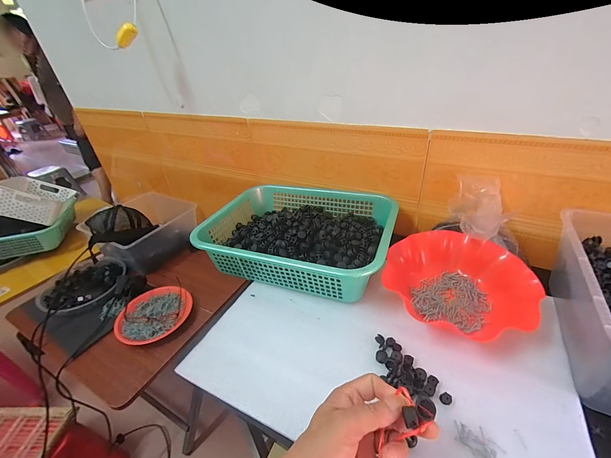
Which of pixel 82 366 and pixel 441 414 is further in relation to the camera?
pixel 82 366

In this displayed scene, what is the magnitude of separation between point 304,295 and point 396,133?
1.234ft

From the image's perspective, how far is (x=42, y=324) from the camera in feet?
2.430

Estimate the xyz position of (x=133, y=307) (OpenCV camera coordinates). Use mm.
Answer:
(-488, 224, 798)

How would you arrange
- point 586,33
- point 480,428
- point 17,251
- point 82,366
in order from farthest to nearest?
point 17,251, point 82,366, point 586,33, point 480,428

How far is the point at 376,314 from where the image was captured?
48.5 centimetres

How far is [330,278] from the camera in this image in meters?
0.471

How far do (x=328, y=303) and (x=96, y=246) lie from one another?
3.397ft

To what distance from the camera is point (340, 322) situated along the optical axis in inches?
18.94

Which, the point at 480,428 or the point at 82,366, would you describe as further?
the point at 82,366

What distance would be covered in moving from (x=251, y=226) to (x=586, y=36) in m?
0.663

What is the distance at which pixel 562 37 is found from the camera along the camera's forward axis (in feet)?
1.448

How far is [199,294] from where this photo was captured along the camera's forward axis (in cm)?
87.4

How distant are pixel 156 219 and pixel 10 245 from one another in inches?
18.99

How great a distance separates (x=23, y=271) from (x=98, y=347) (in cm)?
65.4

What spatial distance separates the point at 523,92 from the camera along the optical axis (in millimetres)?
472

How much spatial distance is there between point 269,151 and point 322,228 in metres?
0.323

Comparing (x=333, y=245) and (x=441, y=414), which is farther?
(x=333, y=245)

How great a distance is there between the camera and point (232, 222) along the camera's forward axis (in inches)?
26.93

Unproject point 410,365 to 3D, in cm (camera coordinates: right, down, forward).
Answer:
(14.9, 19.4, 40.0)

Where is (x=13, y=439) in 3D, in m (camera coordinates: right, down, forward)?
(-0.797, 0.574, 0.769)

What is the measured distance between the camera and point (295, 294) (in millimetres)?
537

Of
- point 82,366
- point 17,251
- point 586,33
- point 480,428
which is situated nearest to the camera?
point 480,428
